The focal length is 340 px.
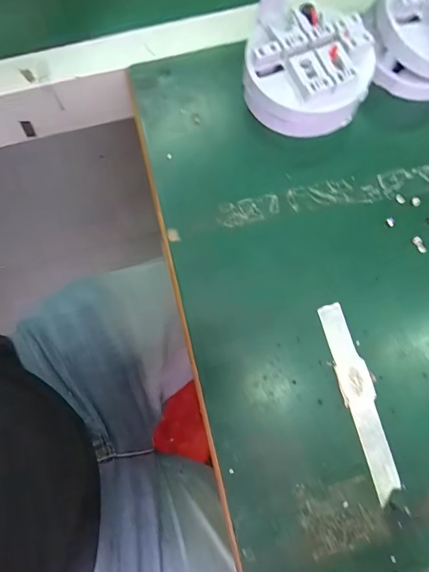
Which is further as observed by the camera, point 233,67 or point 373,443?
point 233,67

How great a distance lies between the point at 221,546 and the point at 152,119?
481 millimetres

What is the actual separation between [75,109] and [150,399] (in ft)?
1.08

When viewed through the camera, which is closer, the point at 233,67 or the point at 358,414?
the point at 358,414

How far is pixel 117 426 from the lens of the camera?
0.39 m

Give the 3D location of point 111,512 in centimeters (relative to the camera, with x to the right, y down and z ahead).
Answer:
(-11.0, 24.3, 34.5)

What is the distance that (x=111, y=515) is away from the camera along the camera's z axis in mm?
344

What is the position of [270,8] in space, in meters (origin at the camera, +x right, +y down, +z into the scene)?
(0.045, -0.226, 0.299)

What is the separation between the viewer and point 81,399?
14.58 inches

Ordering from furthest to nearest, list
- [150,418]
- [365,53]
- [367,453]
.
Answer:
1. [150,418]
2. [365,53]
3. [367,453]

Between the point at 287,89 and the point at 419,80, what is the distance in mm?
127

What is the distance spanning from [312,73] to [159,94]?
165mm

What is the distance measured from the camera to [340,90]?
283 mm

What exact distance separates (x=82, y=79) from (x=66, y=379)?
11.97 inches

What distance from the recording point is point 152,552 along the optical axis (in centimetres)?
34.7

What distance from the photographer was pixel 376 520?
0.23 m

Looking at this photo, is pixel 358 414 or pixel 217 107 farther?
pixel 217 107

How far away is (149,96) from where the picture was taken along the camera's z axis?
0.37m

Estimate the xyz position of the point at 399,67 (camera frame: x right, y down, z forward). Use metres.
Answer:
(0.162, -0.190, 0.318)

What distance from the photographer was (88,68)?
1.079ft

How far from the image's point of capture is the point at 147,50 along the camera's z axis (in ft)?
1.16

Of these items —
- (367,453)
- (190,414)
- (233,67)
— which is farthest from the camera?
(190,414)

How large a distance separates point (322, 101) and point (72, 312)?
0.33m
